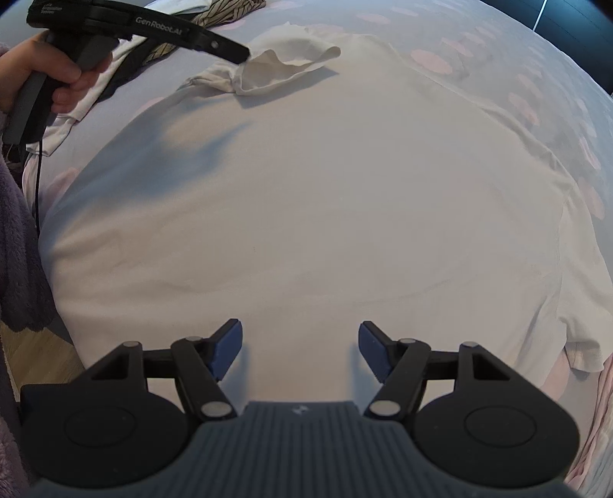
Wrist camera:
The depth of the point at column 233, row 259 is 8.3 in.
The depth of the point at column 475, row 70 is 13.6 in.
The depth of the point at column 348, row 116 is 10.6 in.
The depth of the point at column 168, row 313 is 7.6 in.
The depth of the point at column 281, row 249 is 8.4 in.
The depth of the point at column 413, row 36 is 14.8 in.
